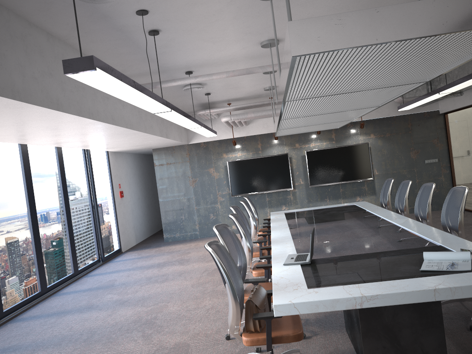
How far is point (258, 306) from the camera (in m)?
3.20
